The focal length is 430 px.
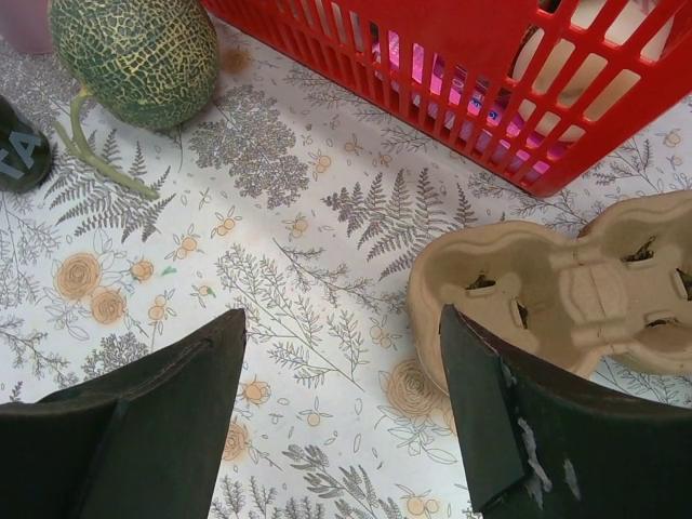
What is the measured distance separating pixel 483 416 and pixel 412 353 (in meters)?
0.211

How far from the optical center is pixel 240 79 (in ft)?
1.283

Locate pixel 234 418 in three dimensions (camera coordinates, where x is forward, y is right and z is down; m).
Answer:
(0.310, -0.082, 0.113)

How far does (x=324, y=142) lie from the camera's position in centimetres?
36.5

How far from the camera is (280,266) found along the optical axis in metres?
0.338

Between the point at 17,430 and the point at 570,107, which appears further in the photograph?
the point at 570,107

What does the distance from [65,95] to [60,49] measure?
137 mm

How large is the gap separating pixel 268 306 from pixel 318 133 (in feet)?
0.508

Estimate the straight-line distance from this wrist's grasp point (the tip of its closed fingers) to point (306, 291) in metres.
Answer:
0.184

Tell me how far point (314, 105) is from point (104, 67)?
0.163 m

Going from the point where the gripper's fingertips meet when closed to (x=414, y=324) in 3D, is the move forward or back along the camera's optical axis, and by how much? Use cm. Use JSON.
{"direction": "forward", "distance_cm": 10.3}

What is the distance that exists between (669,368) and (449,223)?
16.8 cm

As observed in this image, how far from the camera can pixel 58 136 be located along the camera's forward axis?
394mm

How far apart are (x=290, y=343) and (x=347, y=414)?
67mm

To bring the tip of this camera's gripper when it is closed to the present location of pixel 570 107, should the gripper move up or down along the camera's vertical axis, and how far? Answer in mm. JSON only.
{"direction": "up", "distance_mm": 101}

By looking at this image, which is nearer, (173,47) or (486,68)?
(486,68)

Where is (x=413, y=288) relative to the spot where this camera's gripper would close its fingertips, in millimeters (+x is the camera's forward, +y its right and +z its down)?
(105, 42, -5)

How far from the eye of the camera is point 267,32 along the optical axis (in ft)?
1.205

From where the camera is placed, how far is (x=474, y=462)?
4.37 inches

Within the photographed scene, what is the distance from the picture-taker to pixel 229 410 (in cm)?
13.0

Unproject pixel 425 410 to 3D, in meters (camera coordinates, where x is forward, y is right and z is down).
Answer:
(0.299, 0.056, 0.103)

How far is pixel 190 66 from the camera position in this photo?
0.310 m

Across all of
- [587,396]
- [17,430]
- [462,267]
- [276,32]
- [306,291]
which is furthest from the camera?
[276,32]

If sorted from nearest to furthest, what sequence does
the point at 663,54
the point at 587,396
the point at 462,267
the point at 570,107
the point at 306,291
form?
the point at 587,396 → the point at 663,54 → the point at 570,107 → the point at 462,267 → the point at 306,291

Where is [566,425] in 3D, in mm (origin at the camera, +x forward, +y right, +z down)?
(64, 33, 24)

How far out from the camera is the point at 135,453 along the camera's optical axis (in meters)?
0.072

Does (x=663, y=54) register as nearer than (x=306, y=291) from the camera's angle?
Yes
